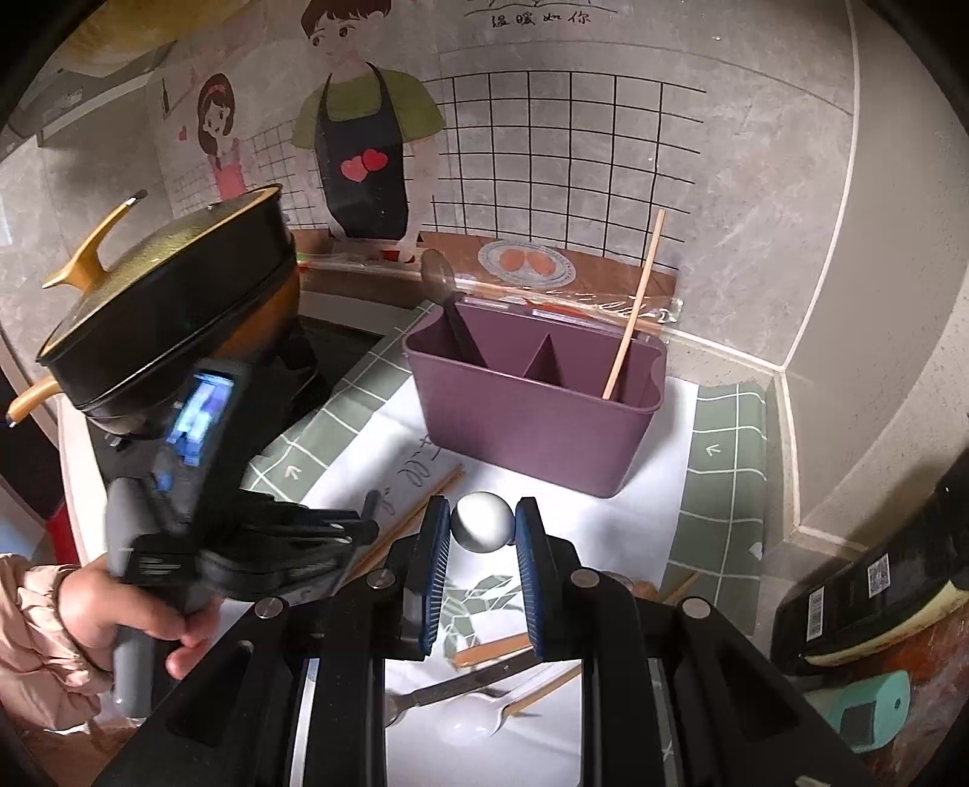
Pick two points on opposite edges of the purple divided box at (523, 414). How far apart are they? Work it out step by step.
True size ≈ 12.9 cm
Edge pixels: (511, 469), (545, 318)
Size in the image = sqrt((545 - 511)^2 + (469 - 318)^2) = 155 px
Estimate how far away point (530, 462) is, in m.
0.30
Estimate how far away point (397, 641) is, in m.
0.06
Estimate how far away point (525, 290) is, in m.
0.42
